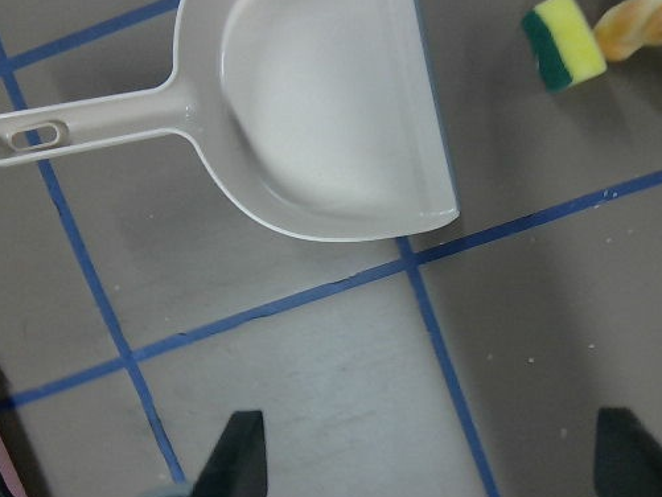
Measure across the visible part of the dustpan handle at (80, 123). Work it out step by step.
True span ~ 3.0 cm
Opposite edges: (77, 102), (85, 149)
Apparent span = sqrt((85 - 77)**2 + (149 - 102)**2) = 48 px
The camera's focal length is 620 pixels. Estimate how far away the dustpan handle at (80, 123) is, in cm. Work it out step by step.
Distance = focal length * true span / apparent span = 620 * 3.0 / 48 = 38.8 cm
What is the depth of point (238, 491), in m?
0.117
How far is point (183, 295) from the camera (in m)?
0.481
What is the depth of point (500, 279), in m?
0.473
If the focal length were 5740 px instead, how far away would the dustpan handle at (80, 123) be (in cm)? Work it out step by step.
Distance = focal length * true span / apparent span = 5740 * 3.0 / 48 = 358.8 cm
